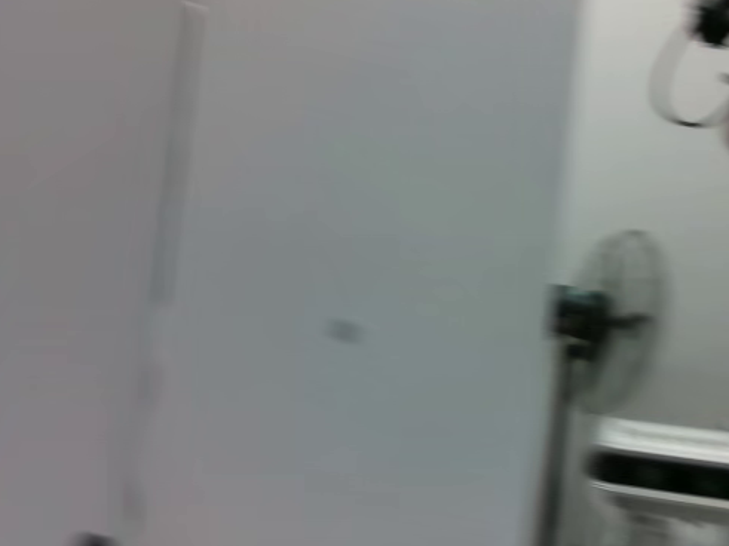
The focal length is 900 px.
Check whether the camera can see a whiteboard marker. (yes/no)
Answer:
no
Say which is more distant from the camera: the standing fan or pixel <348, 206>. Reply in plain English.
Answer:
The standing fan is more distant.
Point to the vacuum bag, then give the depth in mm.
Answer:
I can't spot any vacuum bag.
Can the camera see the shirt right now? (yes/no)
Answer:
no
